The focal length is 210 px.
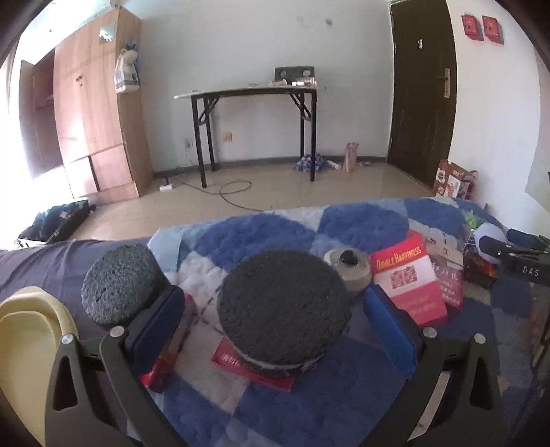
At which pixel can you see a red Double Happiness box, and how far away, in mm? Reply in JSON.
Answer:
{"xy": [409, 282], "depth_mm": 142}

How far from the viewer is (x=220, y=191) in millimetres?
1431

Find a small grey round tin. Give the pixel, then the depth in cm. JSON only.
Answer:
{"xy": [351, 268], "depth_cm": 16.6}

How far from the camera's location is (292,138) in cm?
178.4

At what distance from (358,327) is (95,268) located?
0.212 metres

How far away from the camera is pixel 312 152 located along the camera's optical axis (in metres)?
1.425

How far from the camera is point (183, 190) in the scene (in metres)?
1.469

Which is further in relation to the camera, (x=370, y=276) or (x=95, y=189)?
(x=95, y=189)

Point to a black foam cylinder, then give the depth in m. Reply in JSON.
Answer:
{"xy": [282, 305], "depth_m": 0.098}

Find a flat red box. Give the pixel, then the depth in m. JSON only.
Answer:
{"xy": [249, 371], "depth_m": 0.112}

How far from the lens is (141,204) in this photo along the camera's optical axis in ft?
4.377

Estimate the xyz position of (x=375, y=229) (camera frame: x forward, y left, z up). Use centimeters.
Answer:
(24.3, -12.8, -0.3)

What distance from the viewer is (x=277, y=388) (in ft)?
0.389

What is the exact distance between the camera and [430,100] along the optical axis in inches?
46.32

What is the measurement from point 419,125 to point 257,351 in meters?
2.123

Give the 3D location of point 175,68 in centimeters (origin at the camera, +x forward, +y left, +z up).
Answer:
(123.9, 80.4, 130.5)

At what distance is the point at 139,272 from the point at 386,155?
246.1 centimetres

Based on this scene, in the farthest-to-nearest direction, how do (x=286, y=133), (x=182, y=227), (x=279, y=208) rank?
(x=286, y=133), (x=279, y=208), (x=182, y=227)

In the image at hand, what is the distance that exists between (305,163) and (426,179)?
3.692ft

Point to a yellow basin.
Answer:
(27,343)

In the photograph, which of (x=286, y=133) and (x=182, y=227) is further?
(x=286, y=133)

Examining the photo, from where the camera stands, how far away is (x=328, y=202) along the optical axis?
1303 mm
